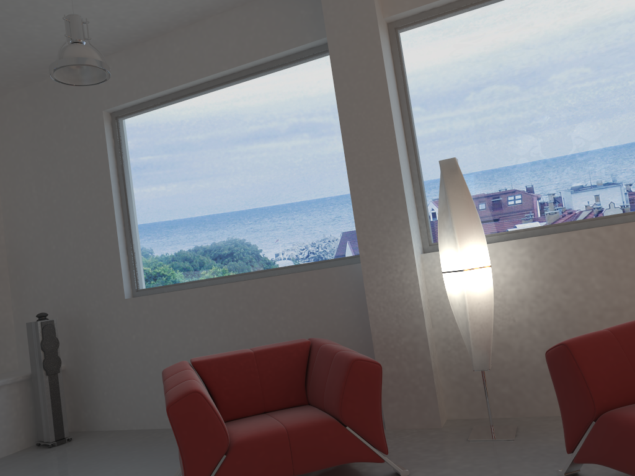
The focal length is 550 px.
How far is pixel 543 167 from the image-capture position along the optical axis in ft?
12.5

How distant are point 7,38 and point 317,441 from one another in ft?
13.7

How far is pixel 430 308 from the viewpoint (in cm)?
400

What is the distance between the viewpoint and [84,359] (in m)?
5.30

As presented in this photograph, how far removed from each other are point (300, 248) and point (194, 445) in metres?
2.14

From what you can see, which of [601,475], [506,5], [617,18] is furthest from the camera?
[506,5]

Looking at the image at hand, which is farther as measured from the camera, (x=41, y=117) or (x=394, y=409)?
(x=41, y=117)

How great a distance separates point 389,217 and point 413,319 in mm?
738

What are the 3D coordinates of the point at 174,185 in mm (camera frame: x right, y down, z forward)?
(-1315, -482, 5060)

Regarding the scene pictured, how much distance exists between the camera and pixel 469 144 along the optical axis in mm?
4023

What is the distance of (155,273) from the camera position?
5.13 meters

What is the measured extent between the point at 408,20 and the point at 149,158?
2.65 metres

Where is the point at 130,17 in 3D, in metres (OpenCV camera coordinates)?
(-1.56, -1.84, 4.58)

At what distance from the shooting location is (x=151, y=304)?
196 inches

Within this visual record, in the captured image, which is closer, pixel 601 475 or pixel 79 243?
pixel 601 475

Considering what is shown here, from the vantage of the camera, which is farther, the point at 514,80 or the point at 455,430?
the point at 514,80

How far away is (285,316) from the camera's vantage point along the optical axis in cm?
446

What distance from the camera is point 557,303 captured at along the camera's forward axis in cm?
367

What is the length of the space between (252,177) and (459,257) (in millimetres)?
2051

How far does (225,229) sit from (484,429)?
2631 mm

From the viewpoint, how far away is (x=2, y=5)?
4141 millimetres

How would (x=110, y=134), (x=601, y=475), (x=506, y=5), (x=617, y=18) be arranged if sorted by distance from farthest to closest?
(x=110, y=134)
(x=506, y=5)
(x=617, y=18)
(x=601, y=475)

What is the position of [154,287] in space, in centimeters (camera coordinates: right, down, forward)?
(-152, 46, 512)
